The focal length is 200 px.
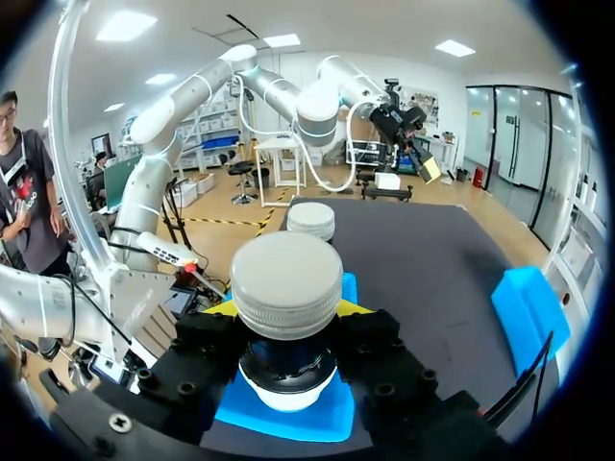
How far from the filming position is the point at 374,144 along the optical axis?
10.373 ft

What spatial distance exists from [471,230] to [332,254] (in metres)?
0.677

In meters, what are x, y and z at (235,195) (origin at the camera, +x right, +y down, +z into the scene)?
(-0.856, -0.415, 2.777)

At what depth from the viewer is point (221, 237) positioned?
1877 mm

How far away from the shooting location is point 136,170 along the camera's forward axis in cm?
40.1

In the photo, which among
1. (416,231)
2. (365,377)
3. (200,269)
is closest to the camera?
(365,377)

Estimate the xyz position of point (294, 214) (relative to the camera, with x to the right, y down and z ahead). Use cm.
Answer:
(-0.2, -0.8, 16.3)

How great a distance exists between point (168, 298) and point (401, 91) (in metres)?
4.946

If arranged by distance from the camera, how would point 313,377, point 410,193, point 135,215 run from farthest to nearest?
point 410,193 → point 135,215 → point 313,377

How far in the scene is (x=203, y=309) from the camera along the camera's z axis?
778mm

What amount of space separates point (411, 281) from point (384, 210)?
30.6cm

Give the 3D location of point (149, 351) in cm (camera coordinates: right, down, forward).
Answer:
(-36.4, 31.4, 33.0)

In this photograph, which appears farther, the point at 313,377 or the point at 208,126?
the point at 208,126

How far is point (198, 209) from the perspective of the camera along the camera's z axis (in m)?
2.448

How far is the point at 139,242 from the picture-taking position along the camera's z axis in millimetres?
357

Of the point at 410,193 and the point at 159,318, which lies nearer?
the point at 159,318

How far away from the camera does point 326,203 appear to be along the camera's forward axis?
65.8 cm

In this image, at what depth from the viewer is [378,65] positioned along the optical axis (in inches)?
120.09

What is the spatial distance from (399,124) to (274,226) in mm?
1755

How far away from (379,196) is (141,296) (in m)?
2.728

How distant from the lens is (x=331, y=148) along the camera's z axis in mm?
3949

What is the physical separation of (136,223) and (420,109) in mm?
681

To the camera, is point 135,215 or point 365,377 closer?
point 365,377
